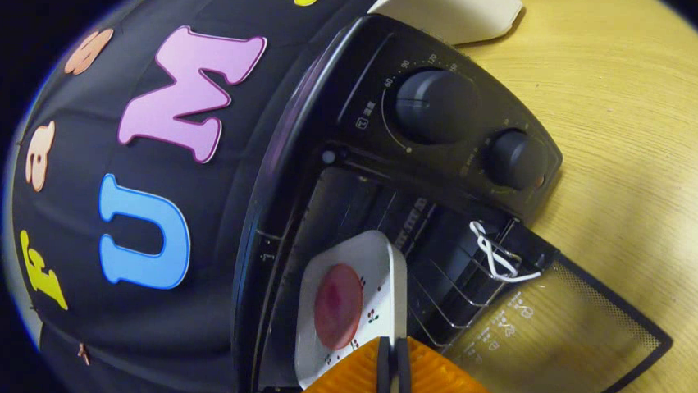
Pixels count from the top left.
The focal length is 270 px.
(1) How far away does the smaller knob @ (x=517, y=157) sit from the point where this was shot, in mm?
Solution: Around 121 millimeters.
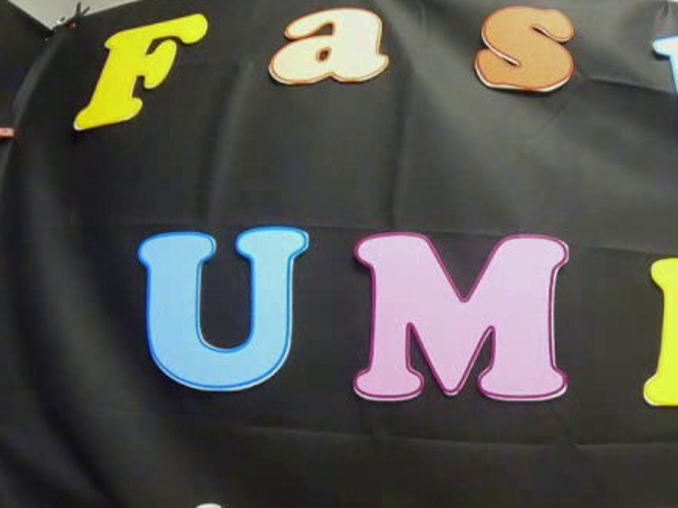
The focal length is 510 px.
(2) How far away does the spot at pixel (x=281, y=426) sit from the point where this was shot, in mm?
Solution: Around 835 millimeters.
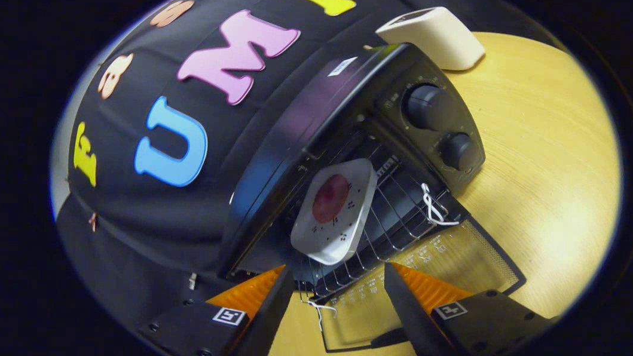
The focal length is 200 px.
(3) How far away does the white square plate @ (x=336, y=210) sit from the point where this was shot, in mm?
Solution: Around 229 millimeters.
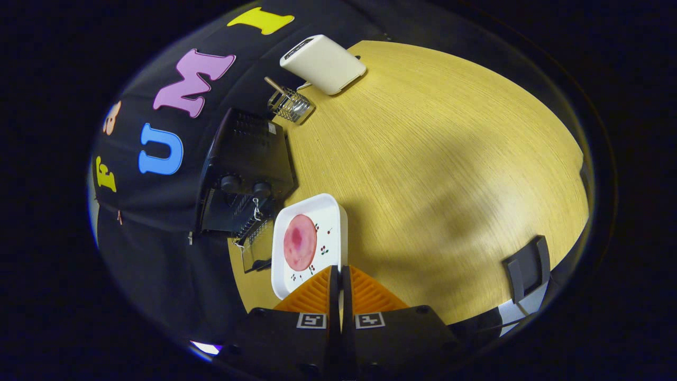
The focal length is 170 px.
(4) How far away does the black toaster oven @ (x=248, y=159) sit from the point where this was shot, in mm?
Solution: Around 287 millimeters.
